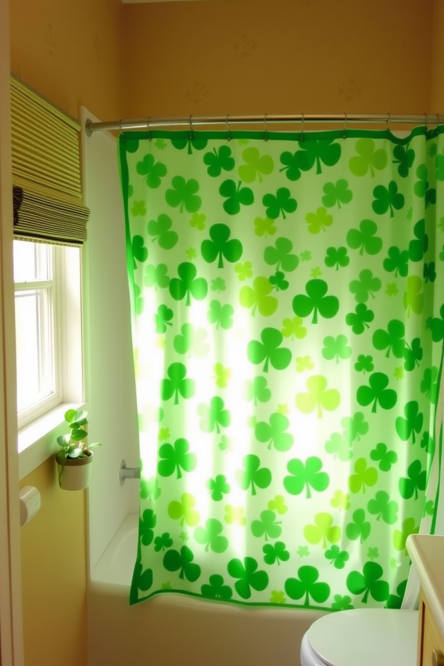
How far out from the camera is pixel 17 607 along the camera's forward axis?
4.37 ft

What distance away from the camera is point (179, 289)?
2116mm

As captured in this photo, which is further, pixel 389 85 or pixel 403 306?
pixel 389 85

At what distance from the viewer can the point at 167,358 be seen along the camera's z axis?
2140 mm

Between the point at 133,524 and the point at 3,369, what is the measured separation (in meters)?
1.68

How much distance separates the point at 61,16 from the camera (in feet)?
6.40

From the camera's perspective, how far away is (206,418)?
2.16 meters

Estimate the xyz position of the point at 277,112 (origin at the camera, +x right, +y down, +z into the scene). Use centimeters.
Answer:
(23, -92, 257)

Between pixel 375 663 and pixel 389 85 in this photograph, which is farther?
pixel 389 85

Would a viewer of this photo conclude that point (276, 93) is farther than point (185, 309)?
Yes

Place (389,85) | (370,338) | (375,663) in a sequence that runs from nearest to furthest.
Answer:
(375,663)
(370,338)
(389,85)

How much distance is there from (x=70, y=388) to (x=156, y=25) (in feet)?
5.21

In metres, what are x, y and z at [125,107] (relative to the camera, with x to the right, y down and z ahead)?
(-0.42, -0.98, 2.68)

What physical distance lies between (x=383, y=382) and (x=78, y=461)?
1.03m

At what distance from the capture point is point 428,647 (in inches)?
51.3

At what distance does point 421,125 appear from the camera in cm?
203

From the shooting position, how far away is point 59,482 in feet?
6.27

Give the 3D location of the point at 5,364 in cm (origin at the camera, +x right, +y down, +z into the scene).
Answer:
(-44, 6, 125)

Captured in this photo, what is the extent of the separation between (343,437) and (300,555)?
453 millimetres

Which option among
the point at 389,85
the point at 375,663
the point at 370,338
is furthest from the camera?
the point at 389,85

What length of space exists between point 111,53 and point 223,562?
6.61 ft

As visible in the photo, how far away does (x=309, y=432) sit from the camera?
213 cm

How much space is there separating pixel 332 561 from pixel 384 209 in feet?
4.04
